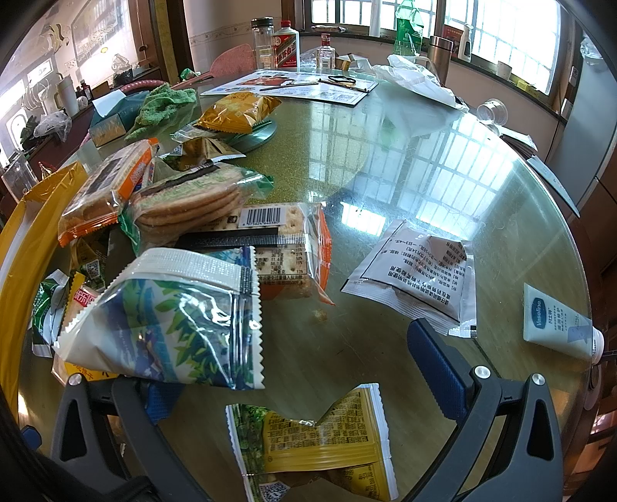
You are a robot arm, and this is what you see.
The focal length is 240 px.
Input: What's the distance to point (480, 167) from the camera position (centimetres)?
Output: 24.3 centimetres
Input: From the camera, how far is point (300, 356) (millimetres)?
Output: 132 millimetres
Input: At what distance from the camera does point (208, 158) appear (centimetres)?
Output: 16.3 centimetres
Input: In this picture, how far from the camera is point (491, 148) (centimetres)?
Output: 28.1 centimetres
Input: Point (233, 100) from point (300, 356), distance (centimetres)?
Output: 24.0 centimetres
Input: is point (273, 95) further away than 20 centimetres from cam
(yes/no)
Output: yes
